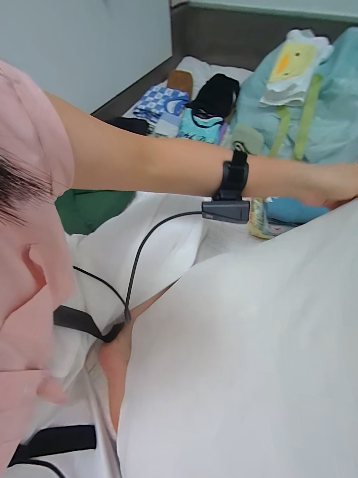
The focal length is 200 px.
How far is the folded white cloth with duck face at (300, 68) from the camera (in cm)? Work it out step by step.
Endpoints: (310, 30), (272, 106)
Real span ≈ 23.7 cm
Apparent span = √((310 − 272)² + (106 − 30)²) = 85 px
Depth = focal length × real span / apparent span = 200 × 23.7 / 85 = 55.8 cm
